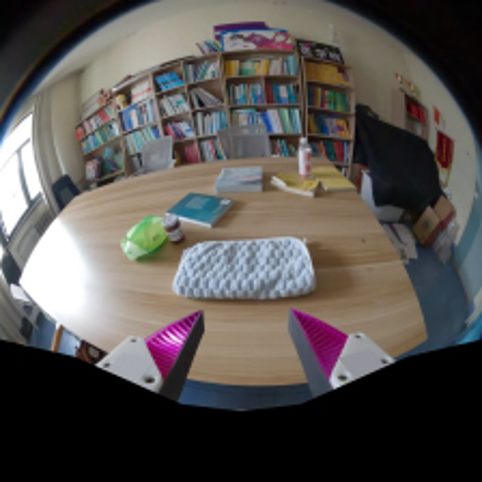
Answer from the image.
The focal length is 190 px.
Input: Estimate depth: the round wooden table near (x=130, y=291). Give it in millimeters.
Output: approximately 481 millimeters
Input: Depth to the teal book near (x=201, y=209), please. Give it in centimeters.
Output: approximately 72 centimeters
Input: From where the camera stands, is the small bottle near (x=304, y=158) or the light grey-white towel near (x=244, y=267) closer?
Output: the light grey-white towel
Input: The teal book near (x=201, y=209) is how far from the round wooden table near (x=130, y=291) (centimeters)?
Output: approximately 40 centimeters
